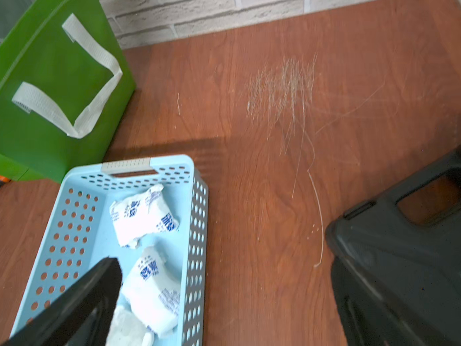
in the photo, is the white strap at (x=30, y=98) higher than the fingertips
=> yes
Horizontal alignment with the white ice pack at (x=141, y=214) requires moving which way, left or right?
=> left
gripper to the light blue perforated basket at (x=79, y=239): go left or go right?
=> left
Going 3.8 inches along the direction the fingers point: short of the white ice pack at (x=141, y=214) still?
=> yes
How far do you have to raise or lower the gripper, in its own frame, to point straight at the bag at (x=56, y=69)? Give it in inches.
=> 1.4 inches up
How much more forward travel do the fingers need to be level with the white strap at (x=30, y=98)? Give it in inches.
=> 8.0 inches
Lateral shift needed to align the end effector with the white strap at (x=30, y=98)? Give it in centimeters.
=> 24.2 centimeters left
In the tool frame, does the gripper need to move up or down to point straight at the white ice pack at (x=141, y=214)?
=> down
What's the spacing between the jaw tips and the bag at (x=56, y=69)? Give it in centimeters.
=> 34.5 centimeters
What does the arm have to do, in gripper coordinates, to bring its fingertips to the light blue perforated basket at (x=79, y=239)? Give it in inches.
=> 8.9 inches left, 7.4 inches down, 7.0 inches forward
